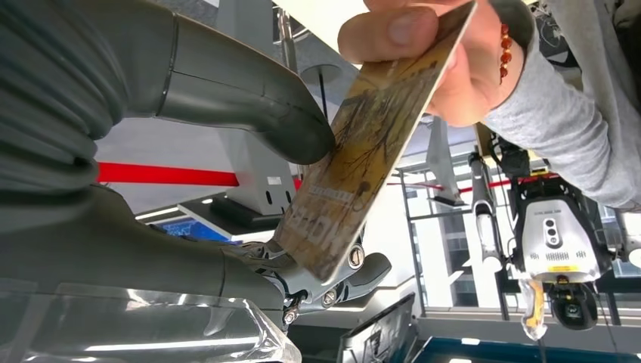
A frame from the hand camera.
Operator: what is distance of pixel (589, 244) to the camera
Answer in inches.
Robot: 56.1
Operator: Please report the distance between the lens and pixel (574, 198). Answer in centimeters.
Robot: 154.0
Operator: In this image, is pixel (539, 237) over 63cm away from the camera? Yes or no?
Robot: Yes.
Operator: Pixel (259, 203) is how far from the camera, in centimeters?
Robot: 109.0
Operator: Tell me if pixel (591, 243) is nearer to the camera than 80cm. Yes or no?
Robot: No.
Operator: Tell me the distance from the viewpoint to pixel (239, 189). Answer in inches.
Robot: 45.3
